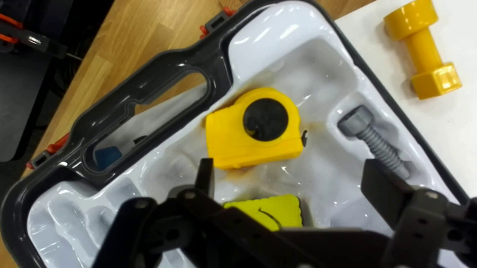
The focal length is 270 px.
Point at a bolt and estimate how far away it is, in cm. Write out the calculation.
Pixel: (355, 123)
Opposite edges: (348, 113), (405, 178)
Size in the image = sqrt((405 - 348)^2 + (178 - 113)^2) = 86 px
Actual size ≈ 5.3 cm
Depth = focal length * actual size / size in the image = 270 * 5.3 / 86 = 16.6 cm
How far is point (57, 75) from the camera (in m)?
0.378
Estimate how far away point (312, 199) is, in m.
0.190
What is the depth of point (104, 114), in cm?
18.3
